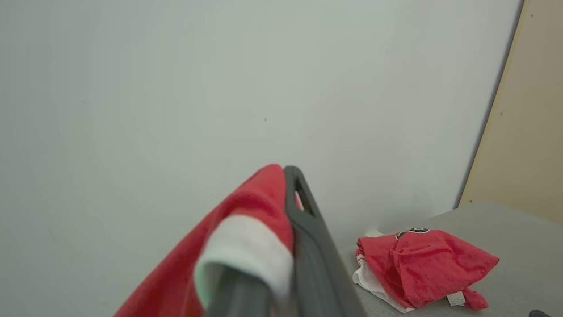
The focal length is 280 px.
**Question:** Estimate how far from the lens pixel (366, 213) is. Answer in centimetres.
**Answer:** Its depth is about 104.3 cm.

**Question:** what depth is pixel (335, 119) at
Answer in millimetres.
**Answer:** Depth: 796 mm.

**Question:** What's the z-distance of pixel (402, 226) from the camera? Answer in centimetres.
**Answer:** Its depth is about 125.6 cm.

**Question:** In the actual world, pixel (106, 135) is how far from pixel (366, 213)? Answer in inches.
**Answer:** Somewhere around 34.7 in.

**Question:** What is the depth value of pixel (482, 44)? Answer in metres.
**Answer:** About 1.203 m from the camera.

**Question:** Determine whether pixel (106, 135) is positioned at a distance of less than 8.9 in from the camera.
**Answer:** no

